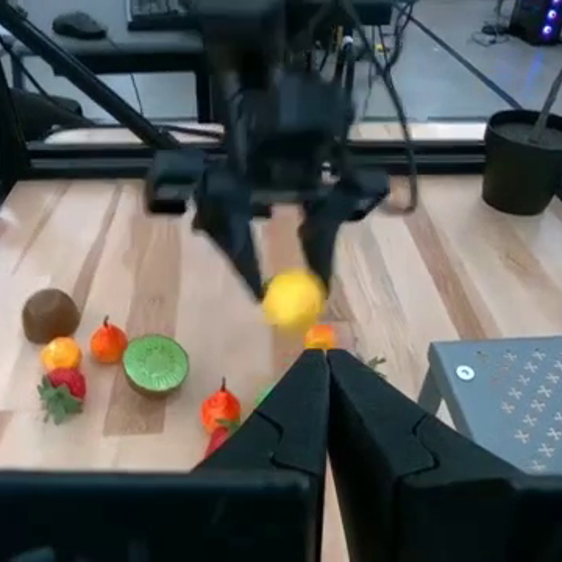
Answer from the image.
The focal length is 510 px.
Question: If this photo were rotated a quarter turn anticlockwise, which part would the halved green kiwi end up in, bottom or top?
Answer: bottom

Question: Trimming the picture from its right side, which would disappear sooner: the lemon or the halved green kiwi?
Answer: the lemon

